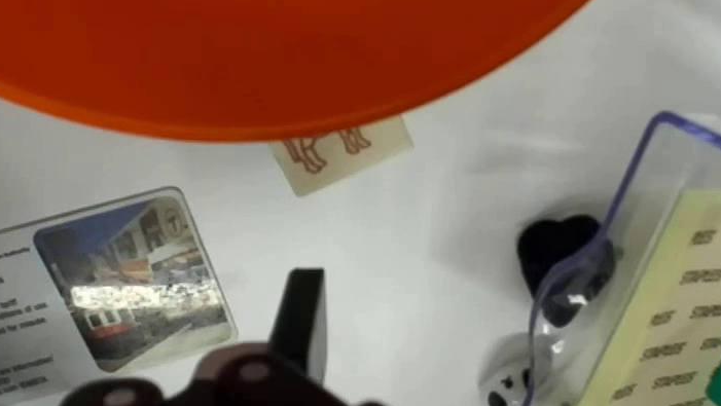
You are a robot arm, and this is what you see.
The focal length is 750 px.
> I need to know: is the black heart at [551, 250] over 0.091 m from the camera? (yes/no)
Yes
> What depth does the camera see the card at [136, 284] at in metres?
0.222
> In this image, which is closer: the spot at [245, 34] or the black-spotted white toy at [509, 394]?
spot at [245, 34]
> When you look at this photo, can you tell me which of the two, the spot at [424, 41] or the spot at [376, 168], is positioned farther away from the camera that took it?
spot at [376, 168]
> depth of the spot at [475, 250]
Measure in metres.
0.226
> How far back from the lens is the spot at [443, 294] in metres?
0.232
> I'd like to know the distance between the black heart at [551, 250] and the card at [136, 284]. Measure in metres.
0.121
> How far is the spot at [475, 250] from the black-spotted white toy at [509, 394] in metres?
0.047
